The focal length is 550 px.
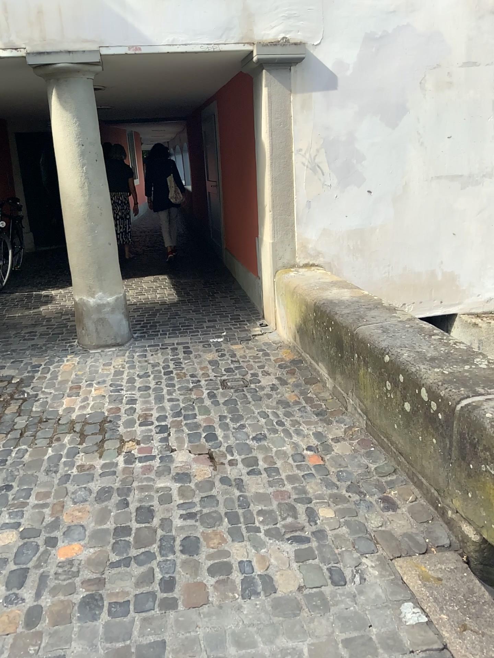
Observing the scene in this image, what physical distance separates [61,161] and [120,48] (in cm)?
94

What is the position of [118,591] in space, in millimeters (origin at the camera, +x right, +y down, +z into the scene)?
(-469, 992, 2014)

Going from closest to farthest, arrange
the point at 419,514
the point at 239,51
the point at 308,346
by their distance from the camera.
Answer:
the point at 419,514 < the point at 308,346 < the point at 239,51

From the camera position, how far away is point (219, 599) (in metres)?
1.98

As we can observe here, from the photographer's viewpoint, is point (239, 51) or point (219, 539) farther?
point (239, 51)

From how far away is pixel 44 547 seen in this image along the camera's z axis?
2.24m

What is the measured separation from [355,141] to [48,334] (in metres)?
3.11

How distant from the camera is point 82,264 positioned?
447 centimetres

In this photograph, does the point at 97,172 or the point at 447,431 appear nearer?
the point at 447,431

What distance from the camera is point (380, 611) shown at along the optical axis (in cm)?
191

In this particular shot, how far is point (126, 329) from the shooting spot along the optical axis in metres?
4.76

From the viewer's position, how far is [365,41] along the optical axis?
169 inches

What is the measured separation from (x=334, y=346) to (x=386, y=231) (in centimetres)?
174

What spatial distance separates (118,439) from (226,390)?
86 cm

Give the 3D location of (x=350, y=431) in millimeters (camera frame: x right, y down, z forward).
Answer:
(591, 626, 3113)

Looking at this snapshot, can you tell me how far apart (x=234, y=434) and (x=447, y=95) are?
3.33 meters

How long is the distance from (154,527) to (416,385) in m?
1.30

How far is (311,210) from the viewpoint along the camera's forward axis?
181 inches

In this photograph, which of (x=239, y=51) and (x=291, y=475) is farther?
(x=239, y=51)

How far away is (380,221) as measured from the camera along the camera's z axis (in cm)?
470

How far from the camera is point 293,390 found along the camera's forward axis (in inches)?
144

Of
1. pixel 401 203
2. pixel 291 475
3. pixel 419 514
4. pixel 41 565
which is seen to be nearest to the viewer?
pixel 41 565

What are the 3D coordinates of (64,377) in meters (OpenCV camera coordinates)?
(-1.31, 0.40, 3.94)
